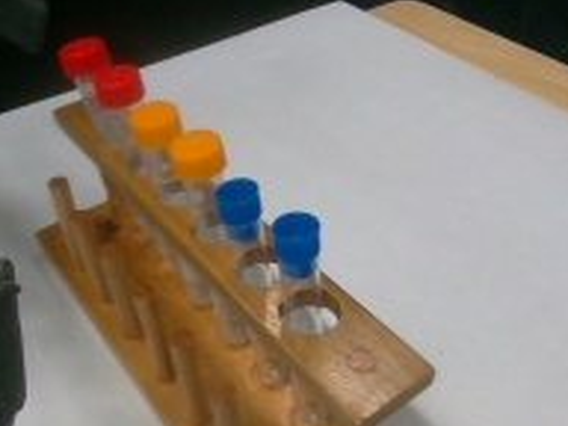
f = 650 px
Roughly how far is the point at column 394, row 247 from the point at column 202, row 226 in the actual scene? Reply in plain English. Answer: The point at column 394, row 247 and the point at column 202, row 226 sit about 15.7 cm from each other.
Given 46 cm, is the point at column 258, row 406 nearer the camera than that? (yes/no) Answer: yes
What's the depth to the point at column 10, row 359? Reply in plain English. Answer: From the lens, the point at column 10, row 359 is about 8.4 cm away.
